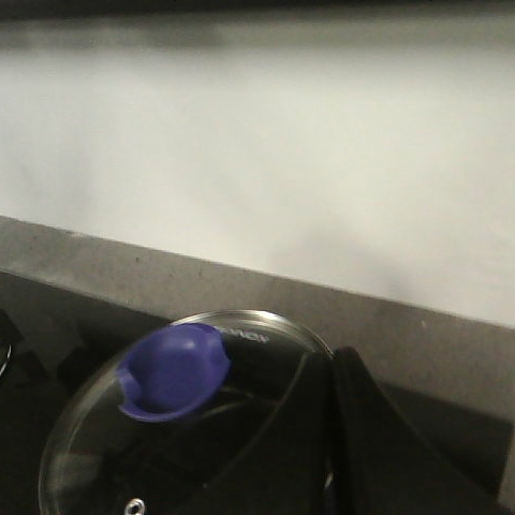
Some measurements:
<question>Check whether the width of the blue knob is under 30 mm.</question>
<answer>No.</answer>
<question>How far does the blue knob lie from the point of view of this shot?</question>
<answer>Its depth is about 282 mm.</answer>
